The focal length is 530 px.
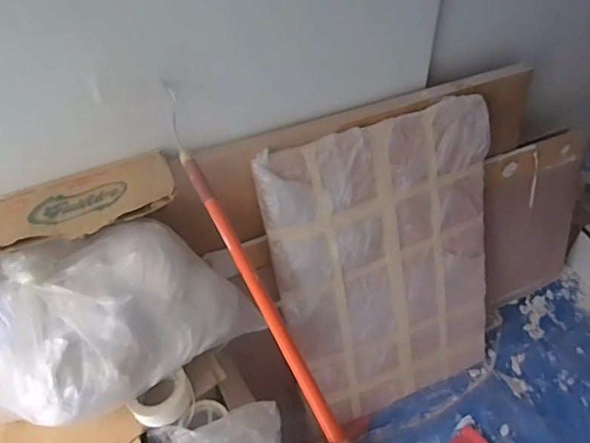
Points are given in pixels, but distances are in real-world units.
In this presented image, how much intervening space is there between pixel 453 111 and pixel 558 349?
3.111 feet

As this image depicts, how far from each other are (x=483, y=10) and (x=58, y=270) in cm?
133.2

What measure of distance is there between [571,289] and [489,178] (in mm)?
667

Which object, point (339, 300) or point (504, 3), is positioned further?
point (504, 3)

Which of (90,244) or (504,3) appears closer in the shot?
(90,244)

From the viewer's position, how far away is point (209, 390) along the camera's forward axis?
3.390 feet

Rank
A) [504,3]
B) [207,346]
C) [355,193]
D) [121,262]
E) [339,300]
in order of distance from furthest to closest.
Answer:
[504,3]
[339,300]
[355,193]
[207,346]
[121,262]

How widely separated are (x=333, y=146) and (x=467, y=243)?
20.79 inches

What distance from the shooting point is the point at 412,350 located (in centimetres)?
153.4

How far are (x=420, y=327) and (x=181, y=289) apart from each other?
0.80m

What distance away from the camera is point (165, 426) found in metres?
0.98

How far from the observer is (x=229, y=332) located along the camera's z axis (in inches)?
42.23

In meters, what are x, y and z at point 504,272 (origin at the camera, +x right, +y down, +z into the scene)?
(0.668, 0.162, 1.653)

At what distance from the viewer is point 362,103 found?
4.201 feet

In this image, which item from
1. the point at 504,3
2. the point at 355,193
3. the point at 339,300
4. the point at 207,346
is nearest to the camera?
the point at 207,346

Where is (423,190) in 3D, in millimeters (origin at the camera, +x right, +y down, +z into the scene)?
(321, -79, 1305)

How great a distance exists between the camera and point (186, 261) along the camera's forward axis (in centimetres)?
101.5

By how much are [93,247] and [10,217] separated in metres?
0.15

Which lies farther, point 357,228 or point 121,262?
point 357,228

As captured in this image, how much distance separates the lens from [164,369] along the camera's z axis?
97.0 cm

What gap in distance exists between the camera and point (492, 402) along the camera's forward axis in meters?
1.57

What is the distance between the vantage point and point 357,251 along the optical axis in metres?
1.29

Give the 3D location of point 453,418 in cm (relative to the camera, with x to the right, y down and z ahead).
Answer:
(46.0, 57.3, 152.4)
